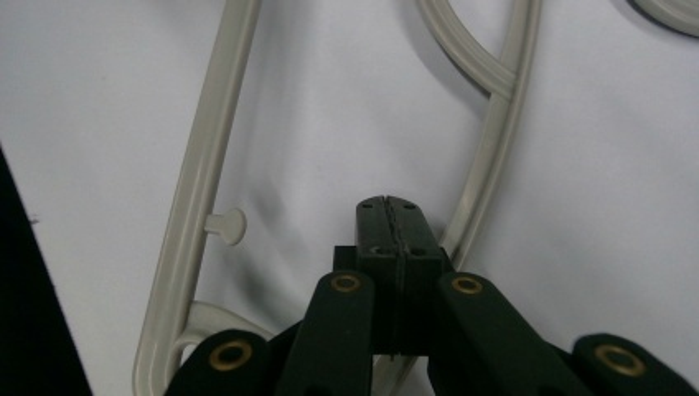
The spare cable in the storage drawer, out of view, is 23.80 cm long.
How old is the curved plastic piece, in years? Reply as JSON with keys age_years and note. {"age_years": null, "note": "can't tell the age from the photo"}
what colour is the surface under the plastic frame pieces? It's white, looking a bit grey in the shadows.
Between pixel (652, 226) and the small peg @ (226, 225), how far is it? My estimate is 0.126 metres.
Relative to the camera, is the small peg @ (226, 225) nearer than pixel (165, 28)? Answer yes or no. yes
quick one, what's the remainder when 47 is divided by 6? 5
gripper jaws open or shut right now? The jaws are shut, with the two fingertips together.
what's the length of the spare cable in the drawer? The spare cable is 23.80 cm long.
